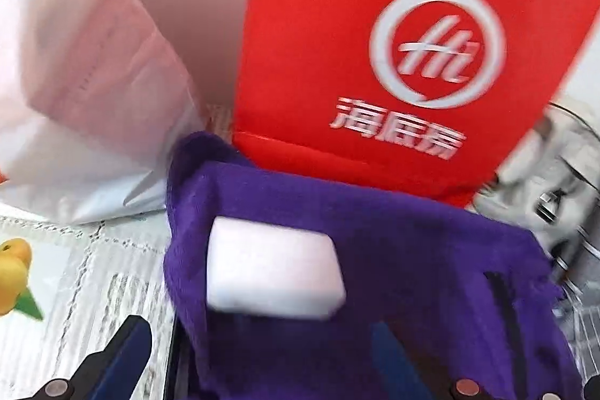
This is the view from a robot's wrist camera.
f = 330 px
Quick one: depth of the red bag at 402,21? Use millimetres. Roughly is fine.
Answer: 141 millimeters.
From where the camera stands, is the white plastic bag at 28,48 or the purple cloth closer?
Answer: The white plastic bag.
Actual length of the white block, please. Use millimetres. Roughly is fine.
Answer: 84 millimeters.
Tell me if the white block is wider than 30 millimeters. (Y/N)
Answer: Y.
